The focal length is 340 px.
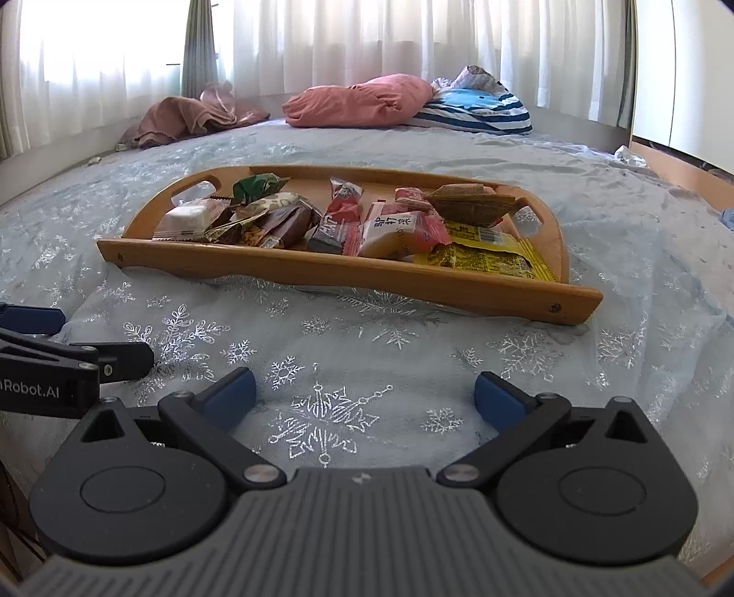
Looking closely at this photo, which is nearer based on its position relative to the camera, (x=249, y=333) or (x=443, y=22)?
(x=249, y=333)

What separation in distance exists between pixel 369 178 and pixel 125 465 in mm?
397

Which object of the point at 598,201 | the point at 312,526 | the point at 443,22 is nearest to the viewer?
the point at 312,526

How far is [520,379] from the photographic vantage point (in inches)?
5.82

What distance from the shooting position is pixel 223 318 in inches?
7.21

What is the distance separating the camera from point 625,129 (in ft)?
3.985

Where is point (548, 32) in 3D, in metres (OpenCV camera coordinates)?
(0.889, -1.245, 1.103)

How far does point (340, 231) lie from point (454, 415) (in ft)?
0.504

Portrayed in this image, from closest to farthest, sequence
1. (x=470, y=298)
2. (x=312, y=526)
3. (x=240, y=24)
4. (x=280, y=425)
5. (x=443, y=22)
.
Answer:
(x=312, y=526) < (x=280, y=425) < (x=470, y=298) < (x=443, y=22) < (x=240, y=24)

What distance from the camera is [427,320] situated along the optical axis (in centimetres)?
18.4

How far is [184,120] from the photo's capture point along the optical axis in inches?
43.50

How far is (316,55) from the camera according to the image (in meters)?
1.425

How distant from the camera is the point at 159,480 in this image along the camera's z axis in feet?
0.156

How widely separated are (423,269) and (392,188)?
225 millimetres

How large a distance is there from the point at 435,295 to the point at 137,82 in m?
1.747

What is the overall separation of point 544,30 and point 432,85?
0.679 meters

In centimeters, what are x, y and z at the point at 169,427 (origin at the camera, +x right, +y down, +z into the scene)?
(-4.8, 3.4, 7.1)

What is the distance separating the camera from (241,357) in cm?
16.1

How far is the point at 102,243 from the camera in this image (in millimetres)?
223

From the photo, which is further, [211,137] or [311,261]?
[211,137]

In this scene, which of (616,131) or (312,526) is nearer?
(312,526)

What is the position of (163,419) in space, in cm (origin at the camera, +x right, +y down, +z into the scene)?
(-5.1, 3.2, 7.3)

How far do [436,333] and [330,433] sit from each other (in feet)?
0.258
